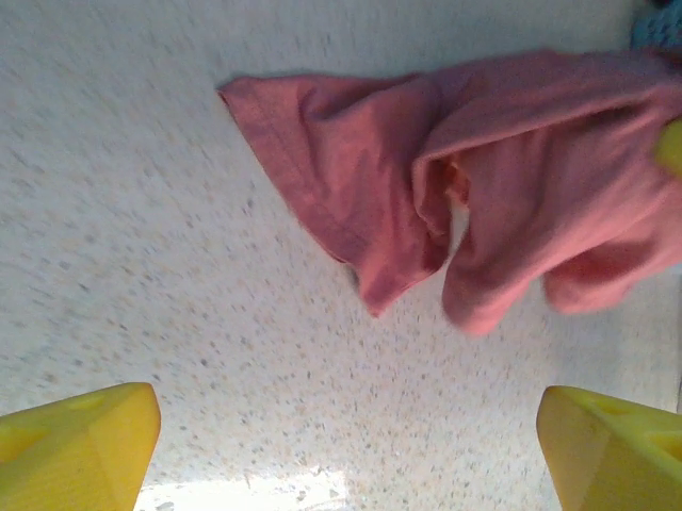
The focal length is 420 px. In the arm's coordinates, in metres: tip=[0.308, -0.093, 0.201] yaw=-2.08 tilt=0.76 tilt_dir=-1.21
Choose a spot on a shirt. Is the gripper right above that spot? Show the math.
Shirt: pixel (480, 203)
Going straight down, the gripper lands at: (188, 333)
Gap right in the picture: about 0.147 m
Gap up in the picture: about 0.079 m
Picture right, in the arm's axes = (cos(yaw), sin(yaw)) = (cos(-2.08), sin(-2.08)) = (-0.487, -0.873)
Picture up, in the arm's axes = (-sin(yaw), cos(yaw)) = (0.873, -0.487)
Move = gap right * picture right + gap up * picture up = 0.147 * (-0.487, -0.873) + 0.079 * (0.873, -0.487) = (-0.003, -0.167) m
Goal = tip + move = (0.308, -0.093) + (-0.003, -0.167) = (0.305, -0.260) m
Distance to move = sqrt((-0.003)^2 + (-0.167)^2) = 0.167 m
Lined up (within 0.02 m)? 0.167 >= 0.02, so no
